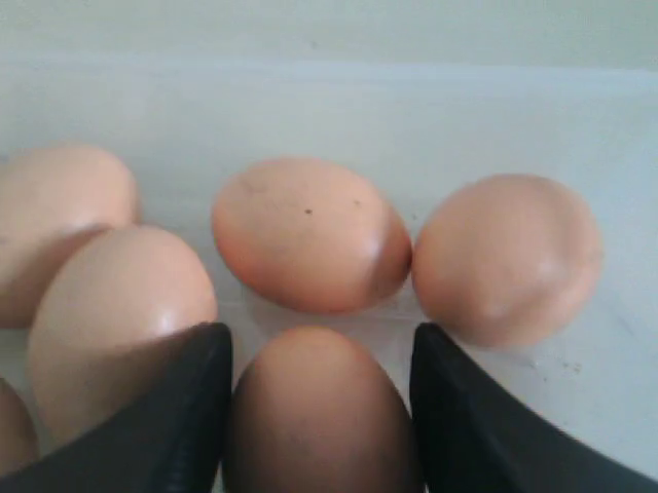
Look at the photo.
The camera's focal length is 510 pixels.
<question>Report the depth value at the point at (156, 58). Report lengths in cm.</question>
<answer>Roughly 21.5 cm.</answer>
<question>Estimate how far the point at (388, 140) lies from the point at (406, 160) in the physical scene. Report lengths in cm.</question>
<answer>Roughly 1.2 cm in a straight line.</answer>
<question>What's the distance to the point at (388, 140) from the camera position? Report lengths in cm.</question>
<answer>I'd say 19.1 cm.</answer>
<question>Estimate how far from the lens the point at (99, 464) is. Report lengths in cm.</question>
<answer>About 6.6 cm.</answer>
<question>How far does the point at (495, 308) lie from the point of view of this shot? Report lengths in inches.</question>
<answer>About 4.7 in from the camera.</answer>
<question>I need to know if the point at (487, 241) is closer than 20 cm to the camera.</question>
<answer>Yes</answer>
